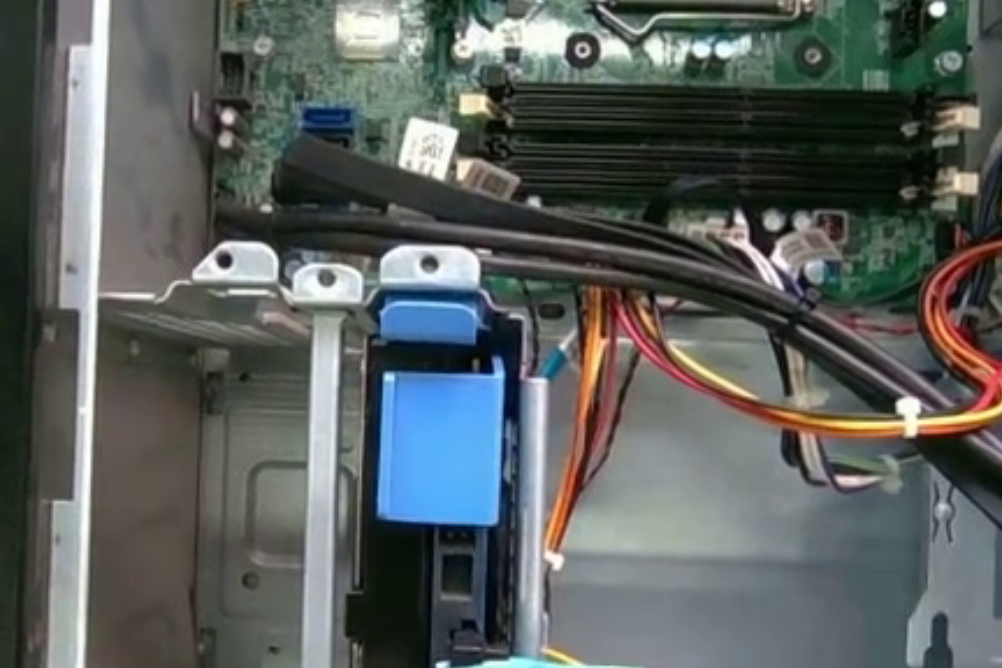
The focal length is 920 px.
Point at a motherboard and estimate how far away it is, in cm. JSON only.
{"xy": [699, 28], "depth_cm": 29.8}
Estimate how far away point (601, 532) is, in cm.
31.3
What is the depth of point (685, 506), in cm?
31.2
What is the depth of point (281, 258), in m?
0.28
